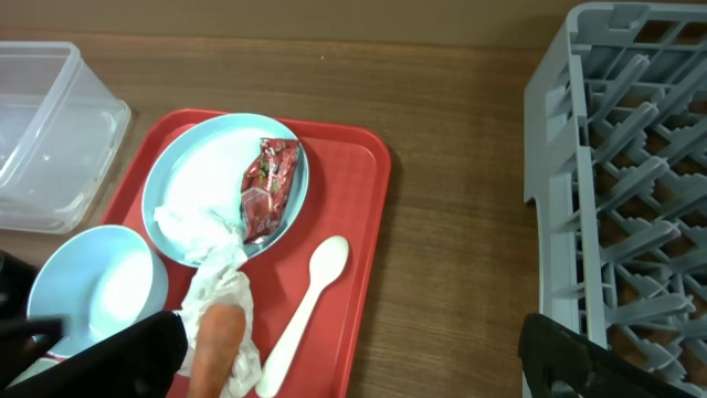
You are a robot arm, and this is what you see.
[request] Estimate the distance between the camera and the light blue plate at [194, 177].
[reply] It's about 41.1 cm away.
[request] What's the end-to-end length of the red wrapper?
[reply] Somewhere around 11.3 cm.
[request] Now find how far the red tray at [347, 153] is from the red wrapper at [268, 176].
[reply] They're about 9.0 cm apart.
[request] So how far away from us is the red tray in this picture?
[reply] Close to 40.2 cm.
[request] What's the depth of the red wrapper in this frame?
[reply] The depth is 38.0 cm.
